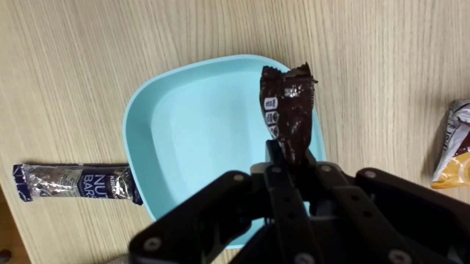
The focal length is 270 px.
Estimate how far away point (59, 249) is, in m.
0.358
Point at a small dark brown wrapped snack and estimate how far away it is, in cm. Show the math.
Position in the image: (288, 106)
Endpoints: (262, 111), (312, 116)
Span in the image = sqrt((312 - 262)^2 + (116 - 111)^2) = 50 px
Real span: about 2.6 cm
Distance = focal length * real span / span in the image = 270 * 2.6 / 50 = 14.0 cm
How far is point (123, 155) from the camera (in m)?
0.310
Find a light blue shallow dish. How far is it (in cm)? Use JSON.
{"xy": [198, 128], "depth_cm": 28.7}
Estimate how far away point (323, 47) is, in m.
0.249
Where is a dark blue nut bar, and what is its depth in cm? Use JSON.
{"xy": [77, 181], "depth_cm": 30.2}
